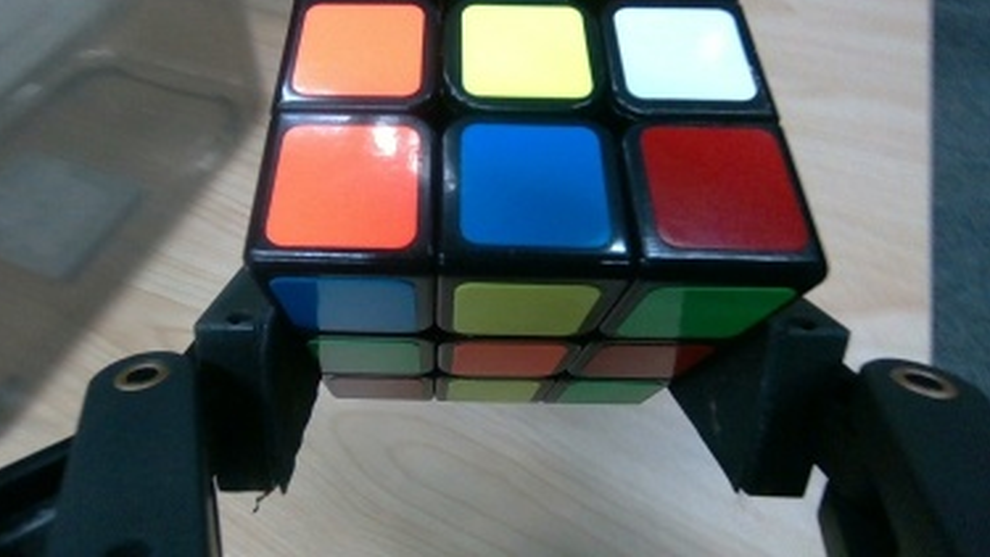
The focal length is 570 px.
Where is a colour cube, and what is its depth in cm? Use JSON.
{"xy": [531, 233], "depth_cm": 6.1}
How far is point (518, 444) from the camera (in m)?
0.179
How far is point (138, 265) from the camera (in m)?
0.227
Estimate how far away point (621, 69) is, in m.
0.069
